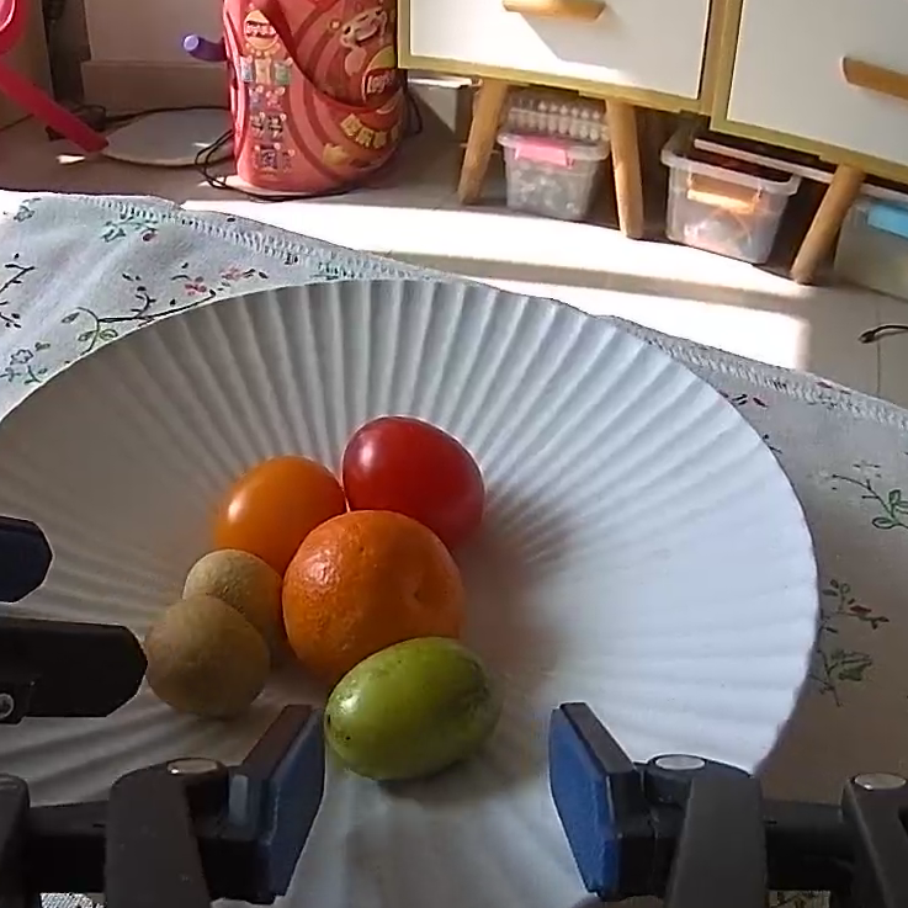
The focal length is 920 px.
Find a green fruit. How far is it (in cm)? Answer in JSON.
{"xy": [412, 711], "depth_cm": 16.8}
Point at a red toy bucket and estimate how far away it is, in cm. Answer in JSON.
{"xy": [308, 16], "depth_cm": 102.8}
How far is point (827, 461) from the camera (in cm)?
29.1
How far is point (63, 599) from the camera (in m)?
0.20
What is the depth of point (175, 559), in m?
0.23
